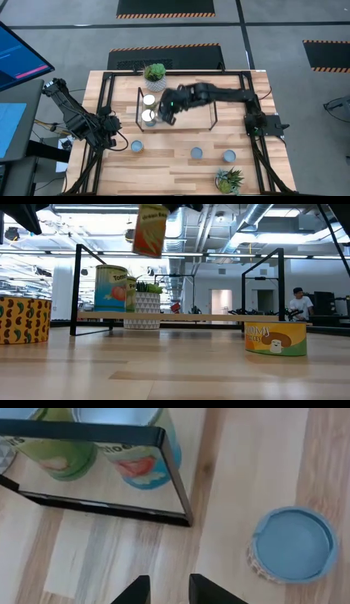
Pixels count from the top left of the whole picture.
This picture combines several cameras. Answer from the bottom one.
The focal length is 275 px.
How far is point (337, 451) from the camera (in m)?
0.285
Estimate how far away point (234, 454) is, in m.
0.311
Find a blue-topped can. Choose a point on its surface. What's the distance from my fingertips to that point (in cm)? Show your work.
Where the fingertips would meet: at (169, 586), depth ≈ 11.0 cm
Blue-topped can: at (292, 543), depth ≈ 23.1 cm
Forward = object depth - fingertip depth = 23.1 - 11.0 = 12.1 cm
Right of the fingertips ≈ 11.6 cm
Down from the fingertips ≈ -1.5 cm
Straight-line distance = √(forward² + right² + down²) = √(12.1² + 11.6² + (-1.5)²) = 16.8 cm
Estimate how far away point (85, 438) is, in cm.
14.7
